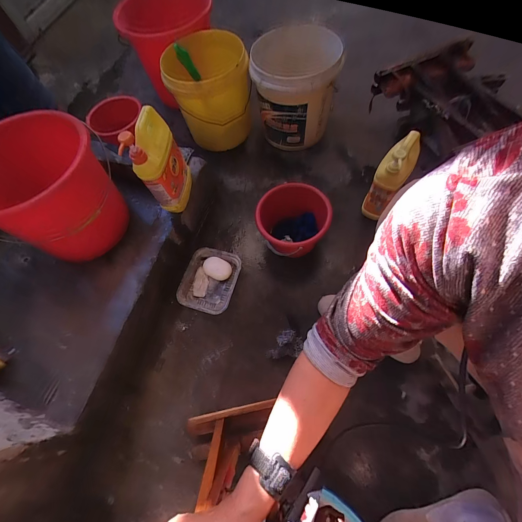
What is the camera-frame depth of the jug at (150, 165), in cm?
66.8
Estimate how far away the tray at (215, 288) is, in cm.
79.6
